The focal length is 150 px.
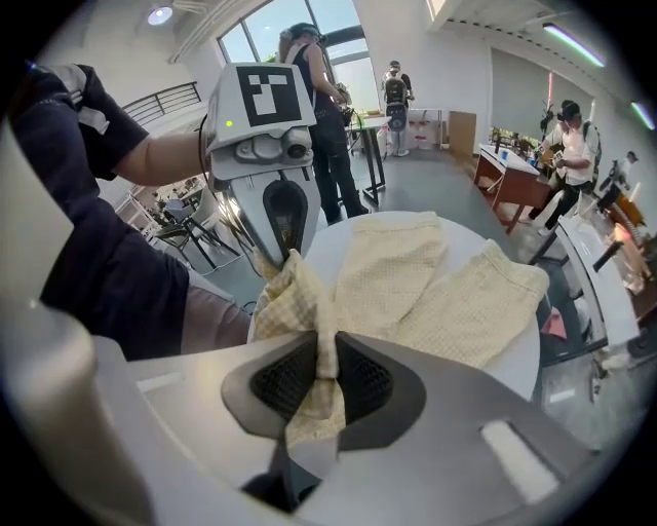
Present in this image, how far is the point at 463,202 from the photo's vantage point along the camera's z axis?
4.157 feet

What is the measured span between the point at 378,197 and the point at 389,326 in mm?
1674

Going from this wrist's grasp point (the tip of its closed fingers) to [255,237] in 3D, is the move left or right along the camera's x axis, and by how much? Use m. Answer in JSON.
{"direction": "left", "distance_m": 0.063}

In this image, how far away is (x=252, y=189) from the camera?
0.423 ft

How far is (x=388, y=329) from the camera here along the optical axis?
188 mm

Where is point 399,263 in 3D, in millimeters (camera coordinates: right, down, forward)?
(123, 12, 255)

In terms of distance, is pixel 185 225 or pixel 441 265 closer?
pixel 441 265

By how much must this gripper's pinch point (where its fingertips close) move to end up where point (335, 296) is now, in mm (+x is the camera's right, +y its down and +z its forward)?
(18, 13, 147)

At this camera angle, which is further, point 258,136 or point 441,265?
point 441,265

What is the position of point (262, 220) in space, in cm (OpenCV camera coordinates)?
(-6.3, -3.4, 13.9)

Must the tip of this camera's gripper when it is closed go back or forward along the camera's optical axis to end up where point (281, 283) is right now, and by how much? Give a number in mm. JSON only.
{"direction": "forward", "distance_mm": 35}

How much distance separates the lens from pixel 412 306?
19.9cm

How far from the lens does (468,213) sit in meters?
1.167

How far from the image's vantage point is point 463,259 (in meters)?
0.217

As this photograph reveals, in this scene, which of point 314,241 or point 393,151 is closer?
point 314,241

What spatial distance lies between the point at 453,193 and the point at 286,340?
2.069 meters

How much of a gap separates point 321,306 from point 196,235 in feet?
5.705

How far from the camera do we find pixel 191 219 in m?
1.127

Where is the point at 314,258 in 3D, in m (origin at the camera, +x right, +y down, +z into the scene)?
(-0.030, 0.004, 0.332)

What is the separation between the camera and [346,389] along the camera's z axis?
81mm

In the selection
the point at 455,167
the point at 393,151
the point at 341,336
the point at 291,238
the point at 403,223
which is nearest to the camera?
the point at 341,336

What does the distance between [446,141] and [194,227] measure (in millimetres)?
4401

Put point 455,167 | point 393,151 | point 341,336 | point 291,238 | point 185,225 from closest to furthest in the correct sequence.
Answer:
1. point 341,336
2. point 291,238
3. point 185,225
4. point 455,167
5. point 393,151

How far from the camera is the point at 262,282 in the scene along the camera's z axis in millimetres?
1256

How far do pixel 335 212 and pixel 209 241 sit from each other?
1721mm

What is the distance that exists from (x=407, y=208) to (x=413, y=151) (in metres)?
1.945

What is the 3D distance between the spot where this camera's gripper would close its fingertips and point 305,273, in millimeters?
50
